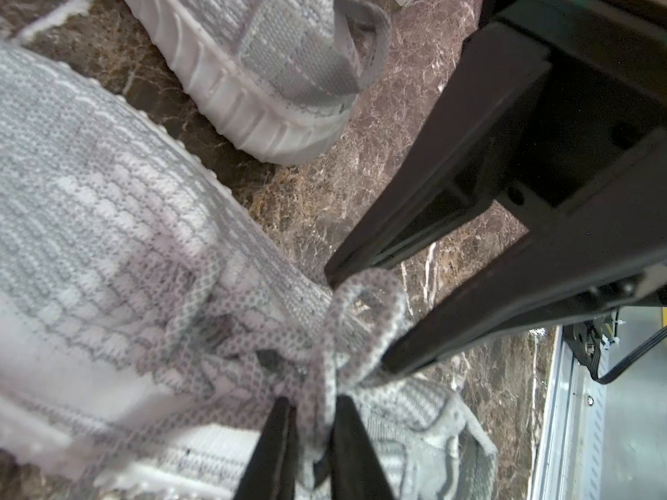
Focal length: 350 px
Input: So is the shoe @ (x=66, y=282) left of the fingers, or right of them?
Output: Left
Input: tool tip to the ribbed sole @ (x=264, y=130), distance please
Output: Around 9.8 centimetres
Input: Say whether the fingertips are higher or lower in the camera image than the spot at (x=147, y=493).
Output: Higher
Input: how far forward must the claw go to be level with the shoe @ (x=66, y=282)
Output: Around 1.6 centimetres
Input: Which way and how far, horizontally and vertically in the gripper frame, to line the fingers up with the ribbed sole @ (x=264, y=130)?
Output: Left: 2.0 centimetres / up: 5.2 centimetres
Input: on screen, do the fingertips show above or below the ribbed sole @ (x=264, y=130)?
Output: Below
